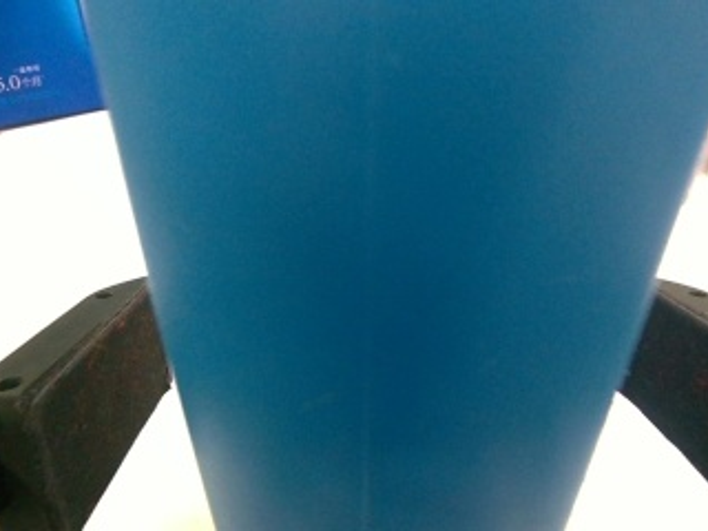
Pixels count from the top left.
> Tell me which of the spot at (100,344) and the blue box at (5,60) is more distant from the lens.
The blue box at (5,60), it's more distant.
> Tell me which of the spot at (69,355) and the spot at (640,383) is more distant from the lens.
The spot at (640,383), it's more distant.
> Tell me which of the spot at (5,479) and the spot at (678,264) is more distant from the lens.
The spot at (678,264), it's more distant.
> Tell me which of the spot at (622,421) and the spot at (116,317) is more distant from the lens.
The spot at (622,421), it's more distant.
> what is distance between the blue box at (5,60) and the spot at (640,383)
Just about 43.3 cm.
